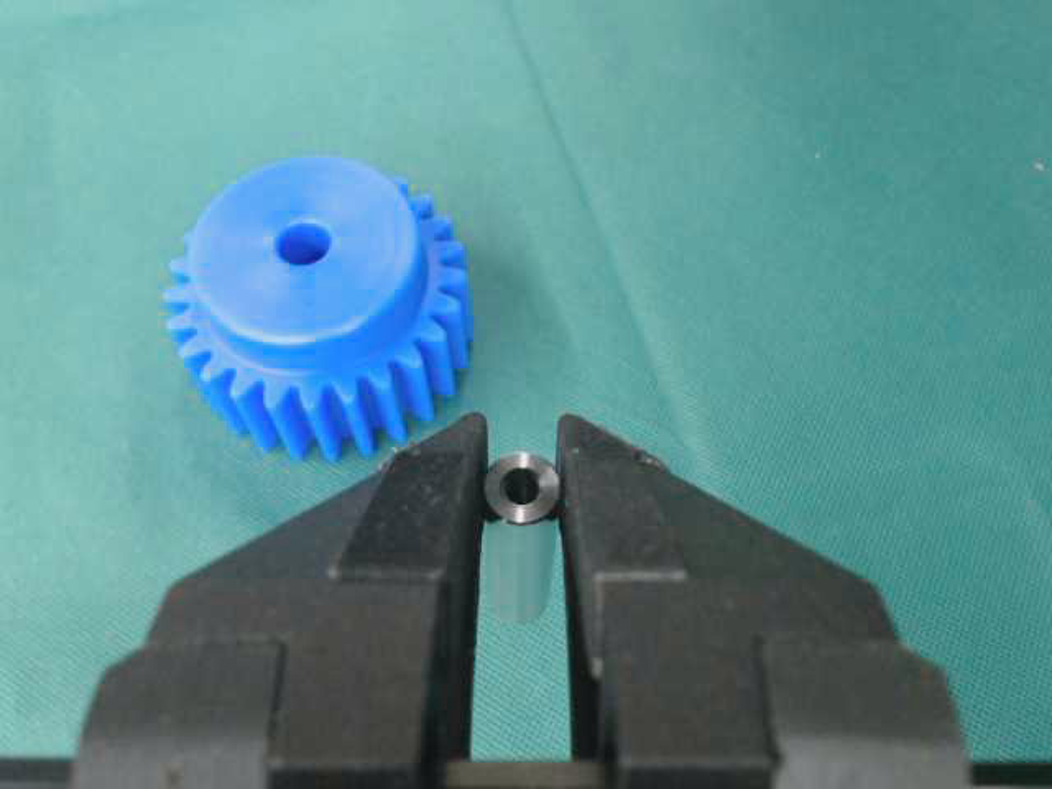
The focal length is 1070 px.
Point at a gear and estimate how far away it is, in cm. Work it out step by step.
Location: (319, 299)
Endpoints: (168, 327), (468, 290)
Span in the image = sqrt((468 - 168)**2 + (327 - 290)**2) = 302 px
Actual span ~ 7.7 cm
Distance from the camera = focal length * actual span / span in the image = 1070 * 7.7 / 302 = 27.3 cm
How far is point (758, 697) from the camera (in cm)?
7.9
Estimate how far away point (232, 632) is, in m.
0.084
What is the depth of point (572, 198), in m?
0.328
